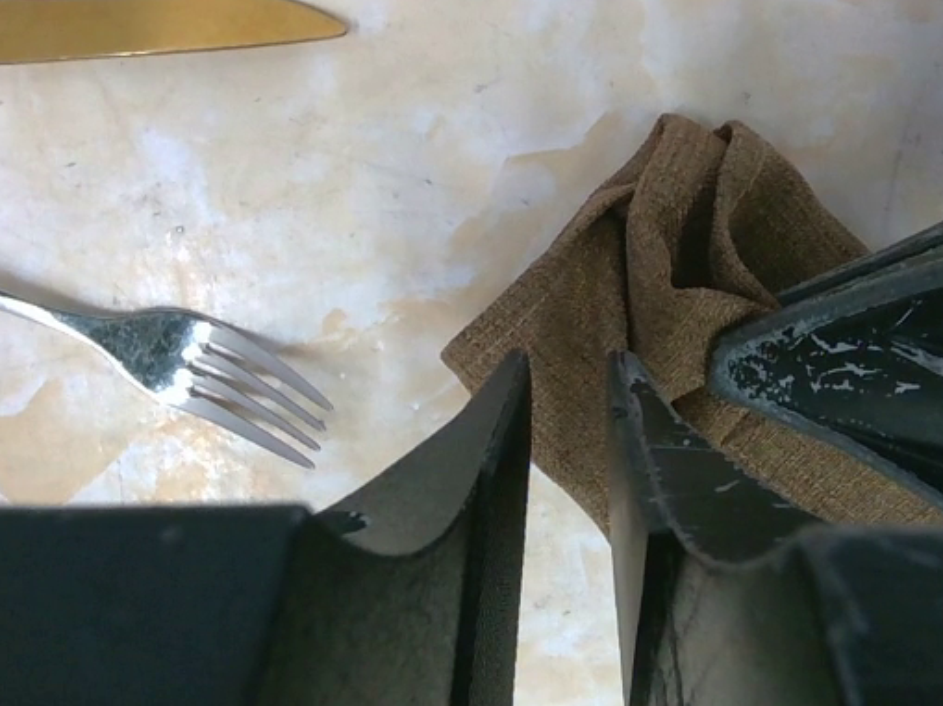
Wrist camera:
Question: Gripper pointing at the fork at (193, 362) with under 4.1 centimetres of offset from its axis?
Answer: No.

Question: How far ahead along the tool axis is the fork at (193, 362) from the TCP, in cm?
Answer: 2.4 centimetres in the pointing direction.

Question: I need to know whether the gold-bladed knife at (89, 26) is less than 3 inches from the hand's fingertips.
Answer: No.

